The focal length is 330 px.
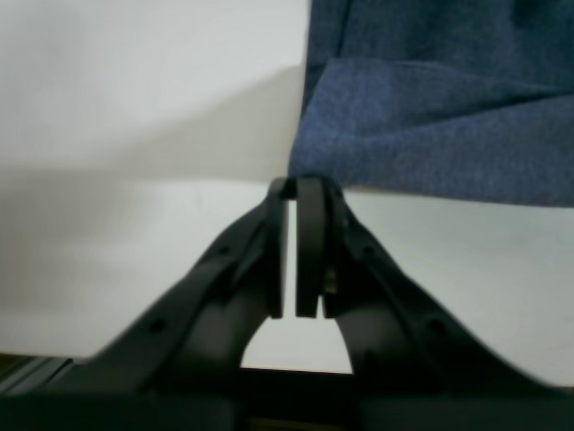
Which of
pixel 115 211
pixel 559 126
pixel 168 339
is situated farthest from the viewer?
pixel 115 211

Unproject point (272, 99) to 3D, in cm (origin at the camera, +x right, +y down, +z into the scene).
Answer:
(-0.8, -6.4, 18.2)

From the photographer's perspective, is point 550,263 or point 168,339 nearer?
point 168,339

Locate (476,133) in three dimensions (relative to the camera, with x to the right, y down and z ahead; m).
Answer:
(0.100, -0.043, 0.166)

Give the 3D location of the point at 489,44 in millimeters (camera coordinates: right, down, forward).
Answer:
(106, -89, 165)

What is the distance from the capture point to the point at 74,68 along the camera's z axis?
19.4cm

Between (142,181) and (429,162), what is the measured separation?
0.535 ft

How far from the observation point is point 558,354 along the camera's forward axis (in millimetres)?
179

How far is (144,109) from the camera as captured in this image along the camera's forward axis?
191mm

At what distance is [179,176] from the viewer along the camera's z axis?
0.194 meters

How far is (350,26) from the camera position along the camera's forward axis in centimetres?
17.1

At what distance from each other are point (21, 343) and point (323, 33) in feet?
0.895

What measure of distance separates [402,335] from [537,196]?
0.526 ft

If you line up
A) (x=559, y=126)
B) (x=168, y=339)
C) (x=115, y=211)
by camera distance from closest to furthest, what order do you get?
(x=168, y=339) → (x=559, y=126) → (x=115, y=211)

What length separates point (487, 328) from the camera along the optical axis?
0.183m

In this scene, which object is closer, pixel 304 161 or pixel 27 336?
pixel 304 161

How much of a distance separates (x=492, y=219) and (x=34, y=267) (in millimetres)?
280

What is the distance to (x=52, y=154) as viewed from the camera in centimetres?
20.2

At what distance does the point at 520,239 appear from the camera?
0.572 feet

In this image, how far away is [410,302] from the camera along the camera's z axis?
0.067 meters

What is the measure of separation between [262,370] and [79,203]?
15.2 centimetres

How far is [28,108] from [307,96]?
0.549ft
